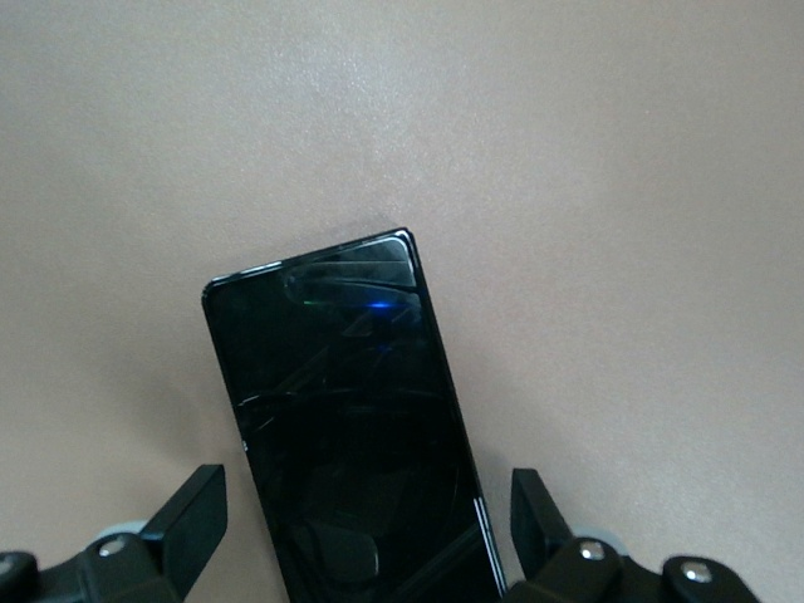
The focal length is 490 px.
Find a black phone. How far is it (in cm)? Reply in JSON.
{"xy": [328, 339], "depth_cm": 15.4}
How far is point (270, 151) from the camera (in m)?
0.163
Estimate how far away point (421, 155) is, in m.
0.166
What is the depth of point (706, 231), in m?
0.173
